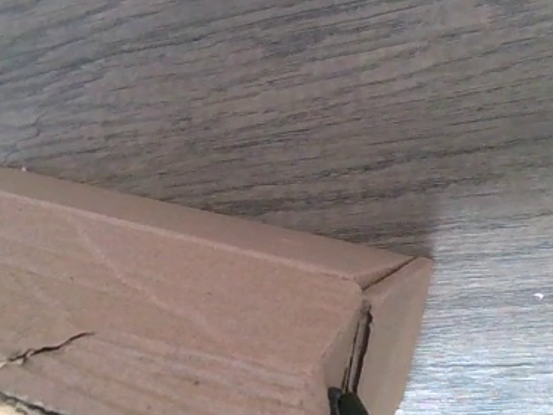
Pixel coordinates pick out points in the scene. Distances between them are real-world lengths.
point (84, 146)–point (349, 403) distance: 18.0 cm
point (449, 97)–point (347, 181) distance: 4.3 cm
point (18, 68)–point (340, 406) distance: 21.6 cm
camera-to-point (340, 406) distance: 8.5 cm
